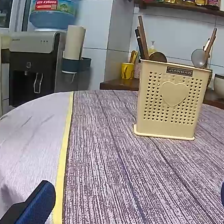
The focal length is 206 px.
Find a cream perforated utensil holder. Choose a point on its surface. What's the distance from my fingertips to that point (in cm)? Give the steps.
Where the fingertips would meet: at (138, 175), depth ≈ 13.1 cm
Cream perforated utensil holder: at (170, 103), depth ≈ 40.9 cm
Ahead = object depth - fingertip depth = 40.9 - 13.1 = 27.8 cm
Right of the fingertips ≈ 6.4 cm
Down from the fingertips ≈ -7.2 cm
Straight-line distance = √(ahead² + right² + down²) = √(27.8² + 6.4² + (-7.2)²) = 29.4 cm
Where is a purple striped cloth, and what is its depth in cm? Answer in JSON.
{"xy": [157, 182], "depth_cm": 27.4}
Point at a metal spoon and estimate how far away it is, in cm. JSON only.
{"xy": [197, 57], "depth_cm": 42.5}
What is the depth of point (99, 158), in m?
0.316
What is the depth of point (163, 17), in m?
1.325
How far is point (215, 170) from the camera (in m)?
0.321
